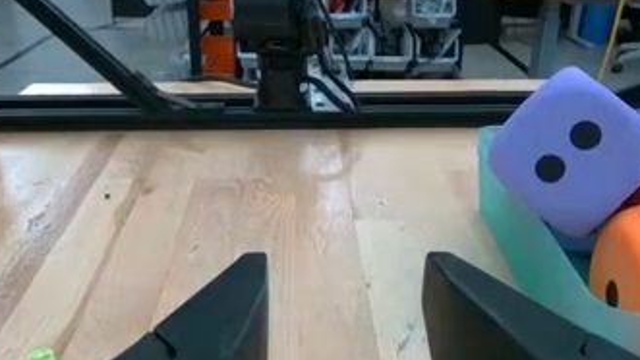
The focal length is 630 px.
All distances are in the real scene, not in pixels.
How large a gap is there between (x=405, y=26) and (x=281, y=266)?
1.96 m

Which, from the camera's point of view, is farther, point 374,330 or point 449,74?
point 449,74

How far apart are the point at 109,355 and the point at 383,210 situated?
25.7 cm

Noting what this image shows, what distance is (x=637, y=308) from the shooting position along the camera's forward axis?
0.33 m

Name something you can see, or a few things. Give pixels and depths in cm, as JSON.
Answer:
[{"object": "purple-blue die", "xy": [575, 150], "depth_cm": 37.0}]

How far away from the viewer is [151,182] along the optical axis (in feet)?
1.90

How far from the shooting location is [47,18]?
641 mm

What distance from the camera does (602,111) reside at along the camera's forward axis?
1.201ft

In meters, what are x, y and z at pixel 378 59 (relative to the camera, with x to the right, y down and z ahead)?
(0.203, -0.431, 2.272)

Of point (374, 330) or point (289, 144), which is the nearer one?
point (374, 330)

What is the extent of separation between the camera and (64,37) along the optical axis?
0.65 metres

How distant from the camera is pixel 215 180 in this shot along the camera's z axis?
0.58 metres

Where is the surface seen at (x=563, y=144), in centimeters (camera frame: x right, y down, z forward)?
(14.0, -2.1, 37.3)

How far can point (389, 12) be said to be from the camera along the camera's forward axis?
2.27 m

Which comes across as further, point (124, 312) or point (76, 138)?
point (76, 138)

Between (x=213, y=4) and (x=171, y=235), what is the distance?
2309 mm

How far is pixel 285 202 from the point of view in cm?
55.0

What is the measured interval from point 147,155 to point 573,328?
1.952 ft
